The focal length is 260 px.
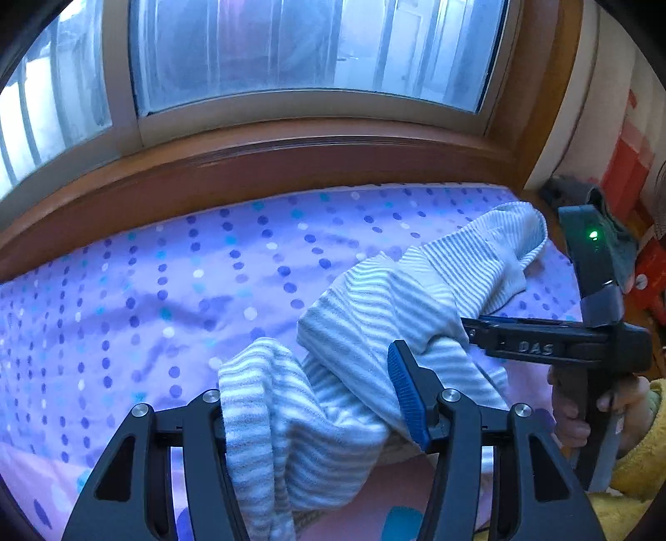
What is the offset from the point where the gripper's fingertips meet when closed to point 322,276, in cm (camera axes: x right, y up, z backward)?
(-1.0, 3.7, -13.1)

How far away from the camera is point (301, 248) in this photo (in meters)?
0.29

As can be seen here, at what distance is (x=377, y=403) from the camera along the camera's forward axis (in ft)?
0.35

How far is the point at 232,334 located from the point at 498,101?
678 millimetres

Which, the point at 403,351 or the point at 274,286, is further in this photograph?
the point at 274,286

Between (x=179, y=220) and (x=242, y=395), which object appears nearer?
(x=242, y=395)

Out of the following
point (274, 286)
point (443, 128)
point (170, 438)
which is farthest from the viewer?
point (443, 128)

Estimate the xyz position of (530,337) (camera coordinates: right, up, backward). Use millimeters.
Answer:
(126, -37, -124)

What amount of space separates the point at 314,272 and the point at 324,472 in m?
0.20

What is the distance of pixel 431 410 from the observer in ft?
0.25

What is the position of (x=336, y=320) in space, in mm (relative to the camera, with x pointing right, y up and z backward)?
(2, -21, -130)

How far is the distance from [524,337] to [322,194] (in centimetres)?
30.4

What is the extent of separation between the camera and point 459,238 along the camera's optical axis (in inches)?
11.13

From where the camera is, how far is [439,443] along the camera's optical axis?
0.218 feet

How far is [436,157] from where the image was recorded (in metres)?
0.39

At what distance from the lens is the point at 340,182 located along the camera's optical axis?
0.36 meters

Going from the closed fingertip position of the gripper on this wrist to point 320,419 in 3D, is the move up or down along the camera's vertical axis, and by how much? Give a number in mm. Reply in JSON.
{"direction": "down", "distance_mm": 22}

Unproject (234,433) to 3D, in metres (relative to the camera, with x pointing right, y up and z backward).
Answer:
(-0.033, -0.052, -0.071)

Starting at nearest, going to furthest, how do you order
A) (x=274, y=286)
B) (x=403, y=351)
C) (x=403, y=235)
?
1. (x=403, y=351)
2. (x=274, y=286)
3. (x=403, y=235)

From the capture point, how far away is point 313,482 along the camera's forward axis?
89 millimetres

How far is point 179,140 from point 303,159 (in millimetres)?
198

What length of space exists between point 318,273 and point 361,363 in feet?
0.51

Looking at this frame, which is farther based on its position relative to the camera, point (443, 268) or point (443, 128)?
point (443, 128)

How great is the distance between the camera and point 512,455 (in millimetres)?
50

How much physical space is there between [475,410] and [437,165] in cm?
43.8

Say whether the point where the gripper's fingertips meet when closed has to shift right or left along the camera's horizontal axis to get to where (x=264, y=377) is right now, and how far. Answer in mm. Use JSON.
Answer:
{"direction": "left", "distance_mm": 26}

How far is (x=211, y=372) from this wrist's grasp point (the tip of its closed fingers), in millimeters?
132
